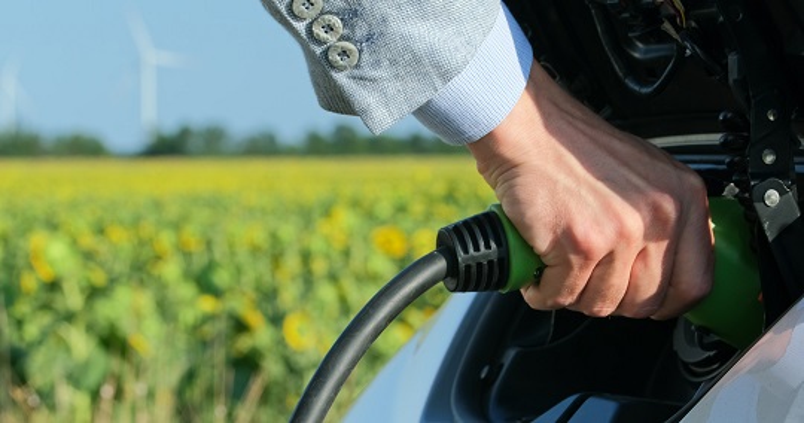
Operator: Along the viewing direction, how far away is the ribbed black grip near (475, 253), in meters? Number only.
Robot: 1.44
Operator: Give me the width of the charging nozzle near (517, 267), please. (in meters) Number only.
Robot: 0.08
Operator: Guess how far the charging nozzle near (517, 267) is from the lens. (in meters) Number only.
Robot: 1.41
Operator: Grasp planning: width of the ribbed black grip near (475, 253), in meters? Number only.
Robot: 0.05
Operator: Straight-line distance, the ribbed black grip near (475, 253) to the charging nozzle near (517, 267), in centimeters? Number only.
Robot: 4
